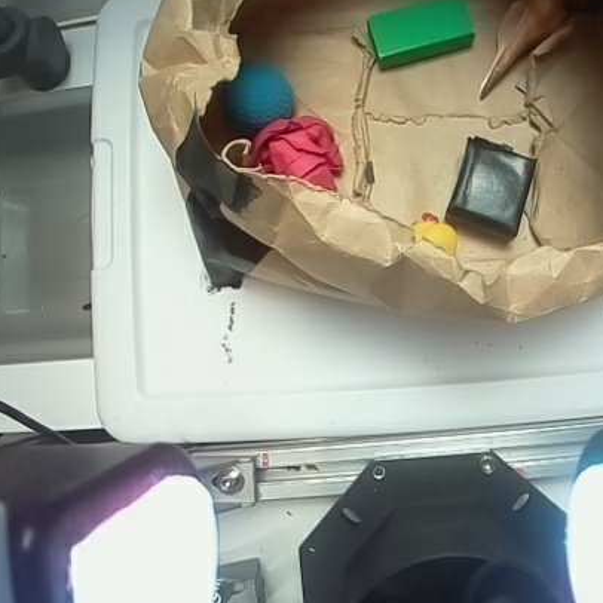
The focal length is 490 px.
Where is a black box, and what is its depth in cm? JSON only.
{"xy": [495, 187], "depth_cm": 27.5}
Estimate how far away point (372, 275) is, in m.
0.20
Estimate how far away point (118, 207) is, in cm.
30.8
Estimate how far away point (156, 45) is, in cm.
21.2
